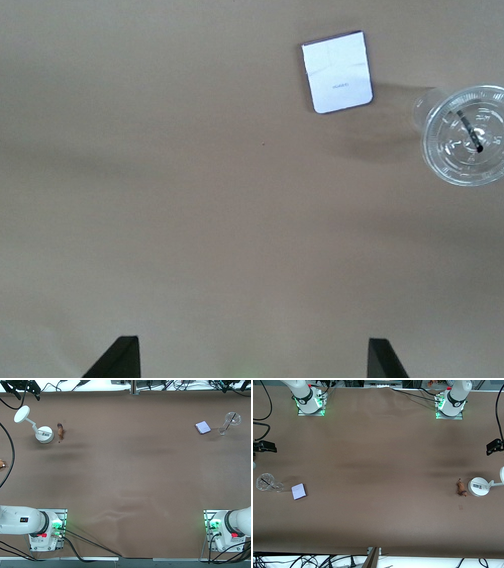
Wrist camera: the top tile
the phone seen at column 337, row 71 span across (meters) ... 0.075
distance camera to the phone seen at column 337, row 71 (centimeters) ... 48.2
